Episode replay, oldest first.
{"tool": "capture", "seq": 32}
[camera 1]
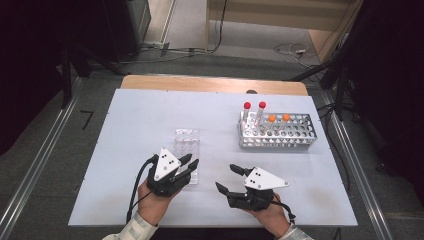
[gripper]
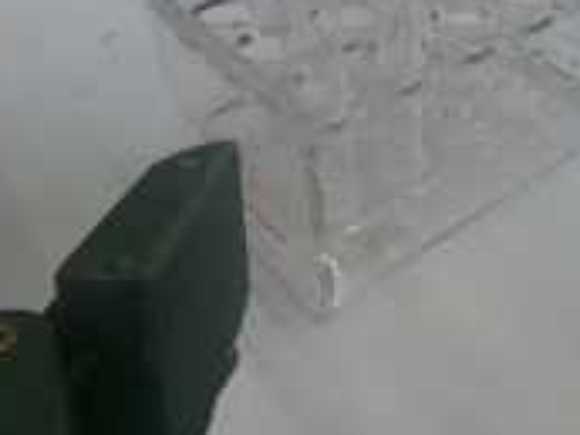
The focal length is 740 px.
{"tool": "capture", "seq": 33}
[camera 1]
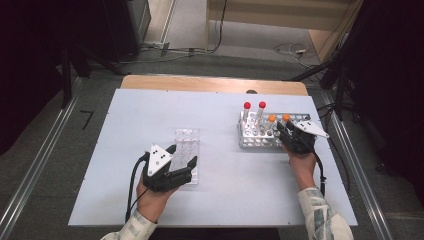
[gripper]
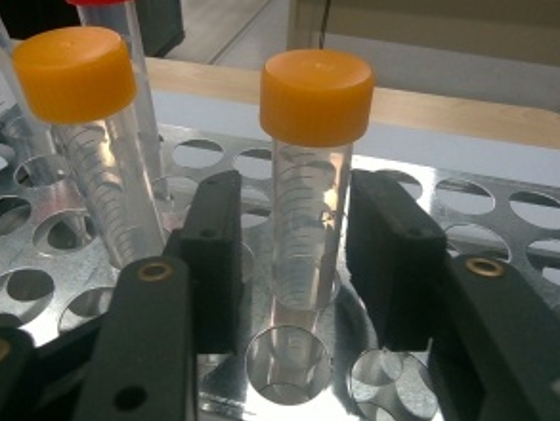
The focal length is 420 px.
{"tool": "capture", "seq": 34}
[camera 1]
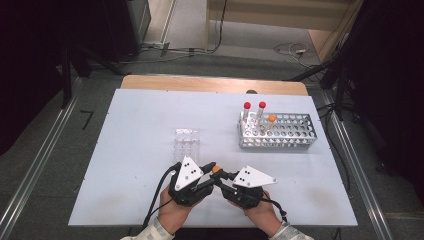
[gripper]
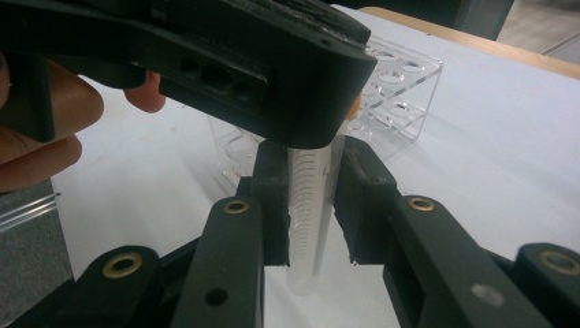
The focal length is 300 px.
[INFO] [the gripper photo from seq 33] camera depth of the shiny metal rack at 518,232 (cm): 13
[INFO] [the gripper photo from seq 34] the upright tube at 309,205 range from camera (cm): 9
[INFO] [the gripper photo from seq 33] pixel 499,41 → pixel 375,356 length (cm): 146
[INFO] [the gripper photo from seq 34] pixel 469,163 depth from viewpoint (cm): 24
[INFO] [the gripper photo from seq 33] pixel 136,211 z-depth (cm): 10
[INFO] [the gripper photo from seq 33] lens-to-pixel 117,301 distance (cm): 6
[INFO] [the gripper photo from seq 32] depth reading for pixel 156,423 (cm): 8
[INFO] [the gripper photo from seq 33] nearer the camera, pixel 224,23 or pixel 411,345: pixel 411,345
